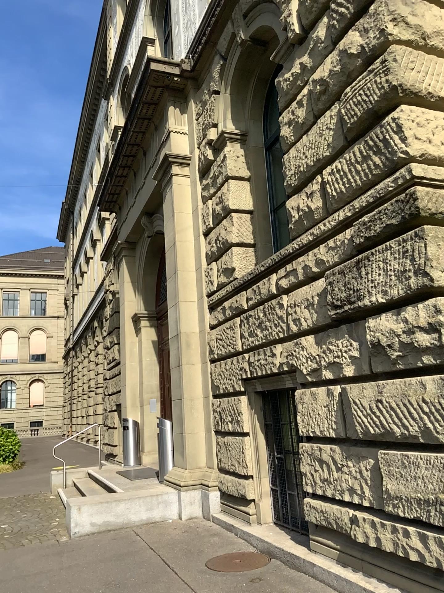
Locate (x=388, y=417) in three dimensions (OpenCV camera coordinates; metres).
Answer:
(1.23, 0.93, 3.63)

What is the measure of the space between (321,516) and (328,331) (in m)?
1.66

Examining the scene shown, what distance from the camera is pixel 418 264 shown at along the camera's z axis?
346 centimetres

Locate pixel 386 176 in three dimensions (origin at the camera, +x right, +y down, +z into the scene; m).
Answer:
(1.32, -0.91, 3.94)

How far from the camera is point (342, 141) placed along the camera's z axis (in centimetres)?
447

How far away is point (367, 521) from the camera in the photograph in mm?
3846

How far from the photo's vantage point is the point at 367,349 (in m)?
3.96

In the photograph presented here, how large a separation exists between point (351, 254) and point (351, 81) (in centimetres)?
151

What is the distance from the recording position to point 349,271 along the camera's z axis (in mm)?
4164

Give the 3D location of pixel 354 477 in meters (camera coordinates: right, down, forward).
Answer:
(1.08, 1.51, 4.01)

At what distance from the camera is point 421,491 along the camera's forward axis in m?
3.29

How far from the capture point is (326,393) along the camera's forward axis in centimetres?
447

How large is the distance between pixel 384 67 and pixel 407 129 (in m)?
0.61

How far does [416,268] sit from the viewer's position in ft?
11.4

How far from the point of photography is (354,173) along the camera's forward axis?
4.28 m
